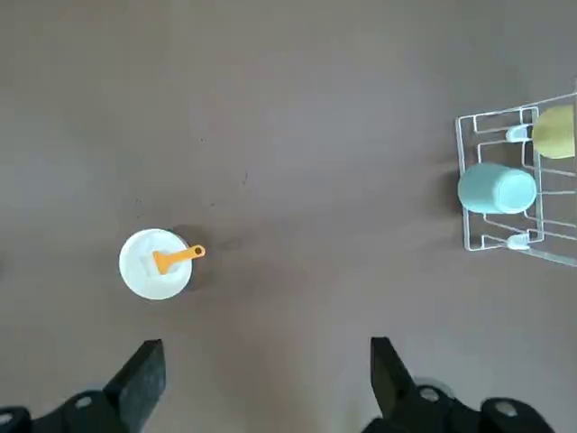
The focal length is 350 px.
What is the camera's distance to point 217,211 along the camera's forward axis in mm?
607

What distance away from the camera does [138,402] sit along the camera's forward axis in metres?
0.12

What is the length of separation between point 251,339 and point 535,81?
0.66 meters

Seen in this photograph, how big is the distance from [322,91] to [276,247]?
276 millimetres

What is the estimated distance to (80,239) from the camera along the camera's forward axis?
611 millimetres

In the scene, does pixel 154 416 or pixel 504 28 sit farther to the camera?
pixel 154 416

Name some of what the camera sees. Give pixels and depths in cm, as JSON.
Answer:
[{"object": "yellow cup", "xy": [556, 132], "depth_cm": 48.9}]

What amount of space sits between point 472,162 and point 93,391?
2.084 ft

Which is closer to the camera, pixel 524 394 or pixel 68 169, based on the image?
pixel 68 169

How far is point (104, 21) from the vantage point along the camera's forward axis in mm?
565

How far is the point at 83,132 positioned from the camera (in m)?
0.59

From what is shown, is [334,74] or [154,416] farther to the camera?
[154,416]

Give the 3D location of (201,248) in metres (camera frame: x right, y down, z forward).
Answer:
(-0.141, 0.049, 0.560)

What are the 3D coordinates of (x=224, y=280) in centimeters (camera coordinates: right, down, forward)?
(-11.7, 11.2, 62.2)

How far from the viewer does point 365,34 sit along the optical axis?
0.57 metres

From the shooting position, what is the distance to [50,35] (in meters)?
0.57

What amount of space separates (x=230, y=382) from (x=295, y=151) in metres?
0.44

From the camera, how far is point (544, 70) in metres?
0.57
